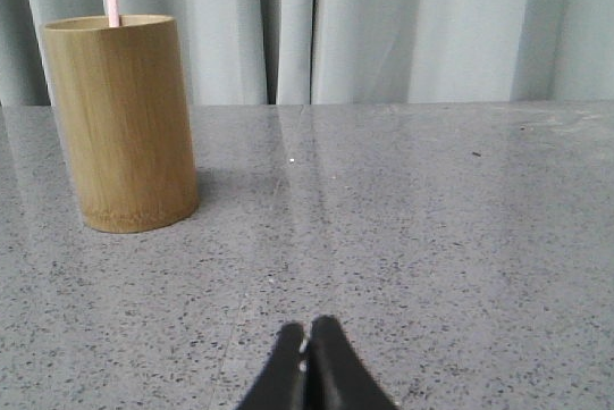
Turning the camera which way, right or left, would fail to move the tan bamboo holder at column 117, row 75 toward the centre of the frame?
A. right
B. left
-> A
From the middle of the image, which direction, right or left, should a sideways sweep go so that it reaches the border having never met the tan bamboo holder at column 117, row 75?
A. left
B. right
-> B
